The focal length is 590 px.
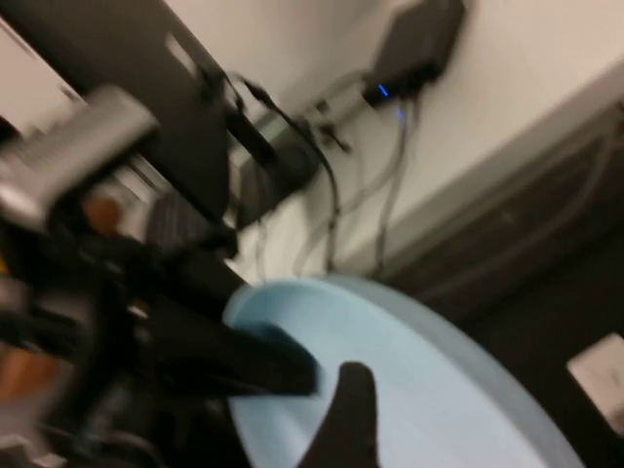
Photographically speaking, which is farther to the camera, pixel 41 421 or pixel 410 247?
pixel 410 247

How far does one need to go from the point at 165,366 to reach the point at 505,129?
46.2 cm

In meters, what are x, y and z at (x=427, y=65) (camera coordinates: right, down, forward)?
(0.142, -0.219, 0.719)

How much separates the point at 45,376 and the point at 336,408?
7.19 inches

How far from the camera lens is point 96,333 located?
0.243m

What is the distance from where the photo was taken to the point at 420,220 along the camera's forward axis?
63.3 centimetres

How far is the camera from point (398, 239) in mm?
645

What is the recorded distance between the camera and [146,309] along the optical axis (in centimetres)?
25.5

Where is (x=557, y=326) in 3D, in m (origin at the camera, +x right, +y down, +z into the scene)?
(0.213, 0.069, 0.515)

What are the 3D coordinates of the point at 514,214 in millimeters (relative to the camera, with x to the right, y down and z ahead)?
(208, -33, 608)

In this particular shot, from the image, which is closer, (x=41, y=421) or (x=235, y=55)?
(x=41, y=421)

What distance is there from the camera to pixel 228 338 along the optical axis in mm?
249

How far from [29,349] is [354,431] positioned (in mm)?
215

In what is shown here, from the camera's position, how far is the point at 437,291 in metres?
0.615

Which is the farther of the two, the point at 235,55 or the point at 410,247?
the point at 235,55

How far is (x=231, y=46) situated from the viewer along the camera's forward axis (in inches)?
40.27

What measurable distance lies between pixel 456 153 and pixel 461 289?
0.473ft

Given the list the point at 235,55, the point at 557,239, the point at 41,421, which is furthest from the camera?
the point at 235,55

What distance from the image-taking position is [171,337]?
24.2cm

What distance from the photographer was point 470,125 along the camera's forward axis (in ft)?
2.094

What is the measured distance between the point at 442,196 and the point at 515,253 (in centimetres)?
9.4

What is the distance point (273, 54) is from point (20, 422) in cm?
91.5

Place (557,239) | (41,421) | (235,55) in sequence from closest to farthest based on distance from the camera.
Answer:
(41,421)
(557,239)
(235,55)
